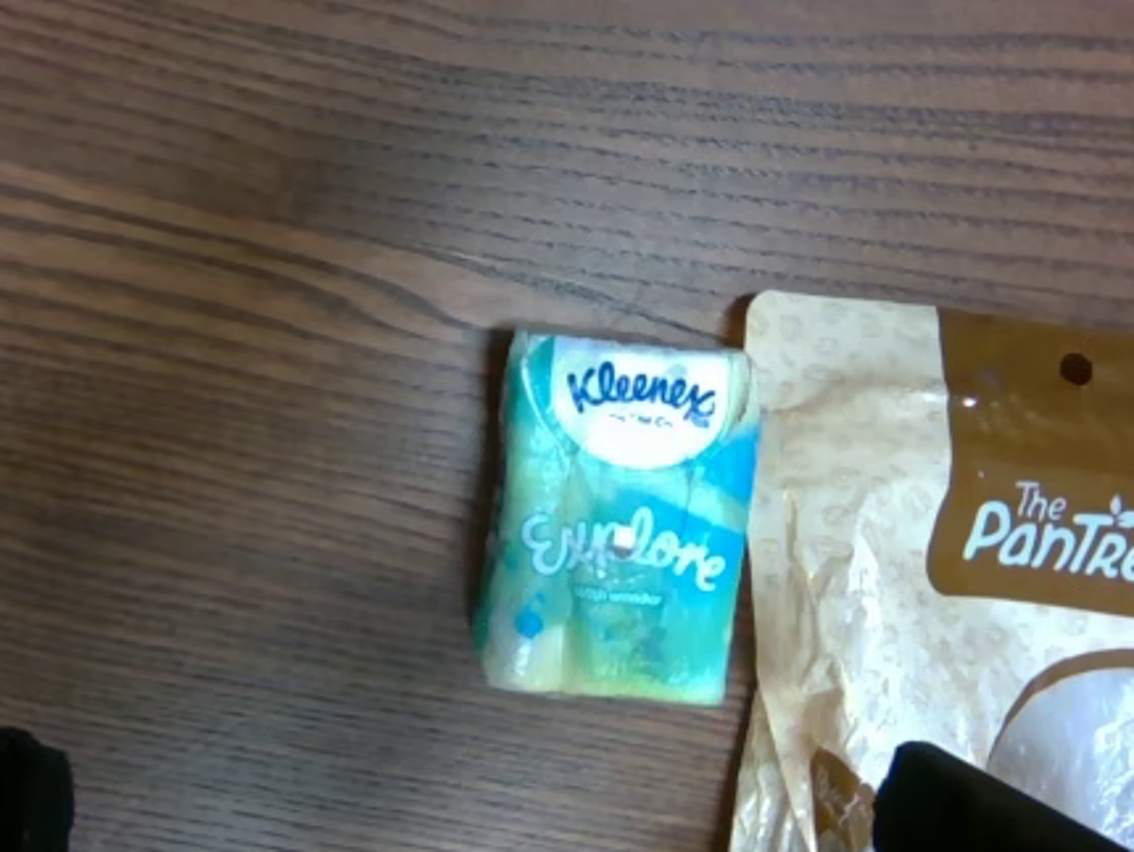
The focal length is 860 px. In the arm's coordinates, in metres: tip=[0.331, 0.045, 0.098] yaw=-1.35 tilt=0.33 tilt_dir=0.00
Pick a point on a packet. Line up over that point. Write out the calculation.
Packet: pixel (1027, 528)
Going straight down, the gripper lands at: (426, 562)
Offset right in the image ≈ 0.129 m
Offset up in the image ≈ 0.013 m
Image right, in the arm's axes = (cos(yaw), sin(yaw)) = (cos(-1.35), sin(-1.35)) = (0.219, -0.976)
Image up, in the arm's axes = (-sin(yaw), cos(yaw)) = (0.976, 0.219)
Move = offset right · image right + offset up · image up = 0.129 · (0.219, -0.976) + 0.013 · (0.976, 0.219) = (0.041, -0.123) m
Target = tip + move = (0.331, 0.045) + (0.041, -0.123) = (0.372, -0.078) m
Length of the move = √(0.041² + (-0.123)²) = 0.130 m
Lined up before moving (within 0.02 m)? 0.130 ≥ 0.02, so no
